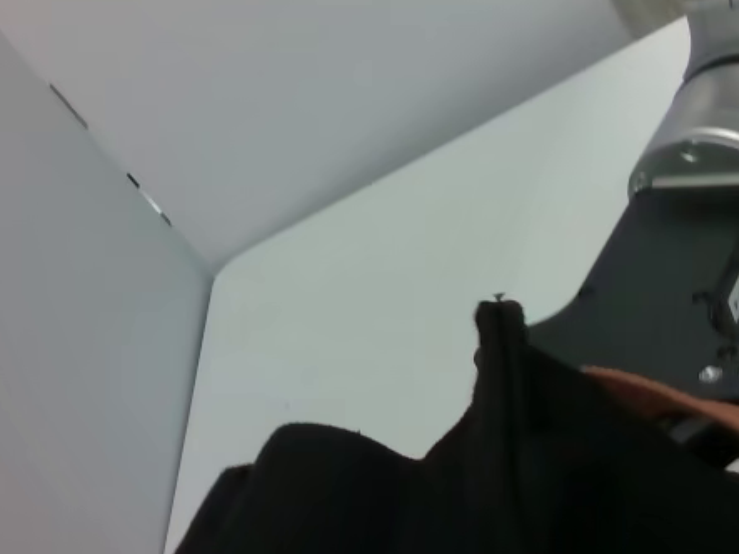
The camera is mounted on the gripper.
(1) Range to the walls seen at (x=199, y=272)?
Solution: 90.4 centimeters
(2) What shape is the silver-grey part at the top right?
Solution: Roughly cylindrical
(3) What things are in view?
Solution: White surface, pale walls, dark cloth-like material, grey and black robot parts, something orange
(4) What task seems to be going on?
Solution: Unclear; possibly handling dark cloth
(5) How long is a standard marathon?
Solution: A standard marathon is about 42.2 kilometres long.
